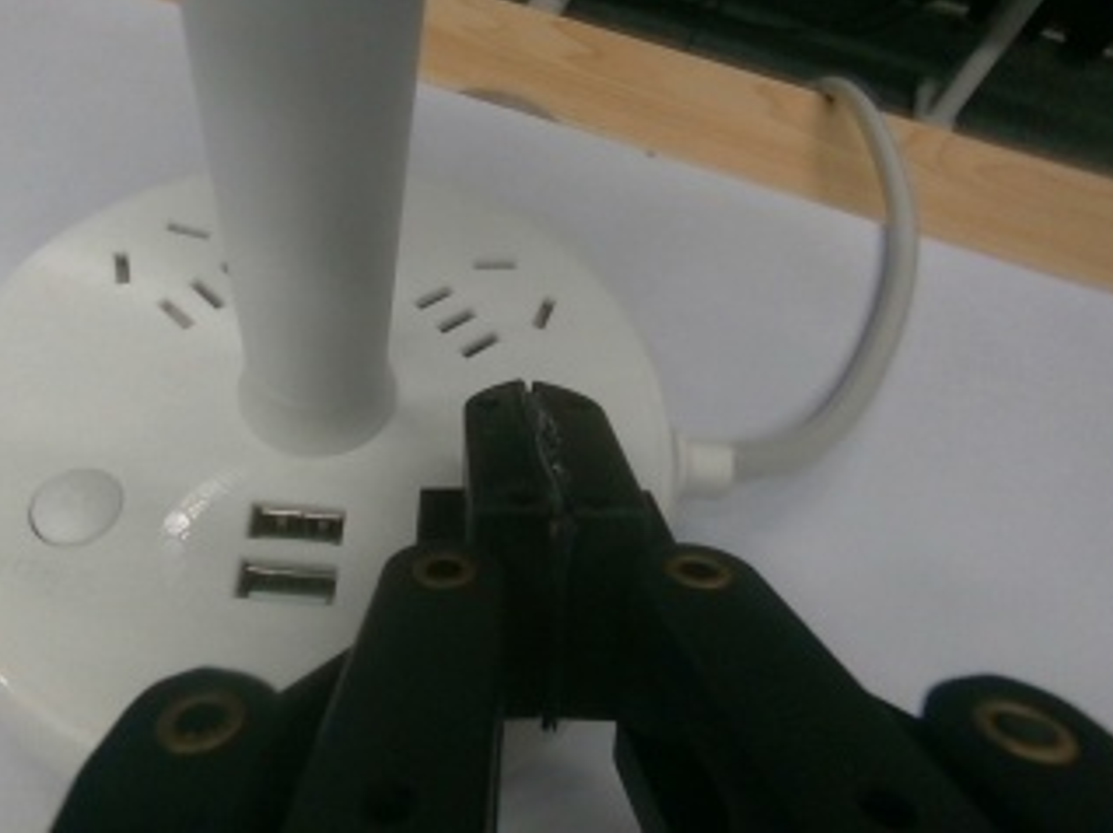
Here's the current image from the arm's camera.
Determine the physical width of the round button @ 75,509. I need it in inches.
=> 0.5
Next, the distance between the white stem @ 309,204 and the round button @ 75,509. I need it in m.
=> 0.057
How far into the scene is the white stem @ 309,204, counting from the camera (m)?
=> 0.080
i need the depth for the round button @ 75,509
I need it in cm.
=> 10.6
